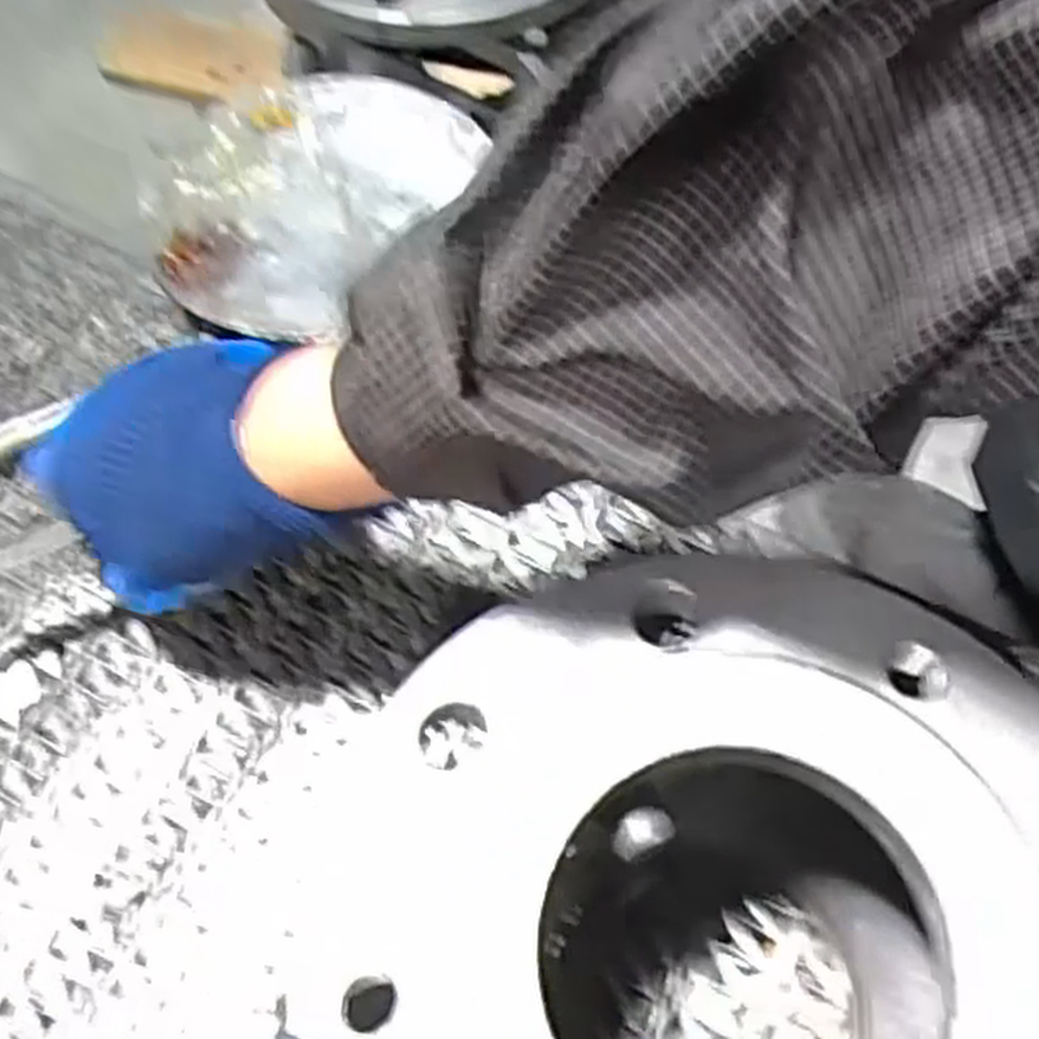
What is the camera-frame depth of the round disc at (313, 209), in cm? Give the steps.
Edges: (412, 85), (203, 328)
Real size across the view: about 14.7 cm
Apparent size = sqrt((412 - 203)^2 + (328 - 85)^2) = 321 px
Focal length: about 1110 px
Depth = focal length * real size / apparent size = 1110 * 14.7 / 321 = 50.8 cm
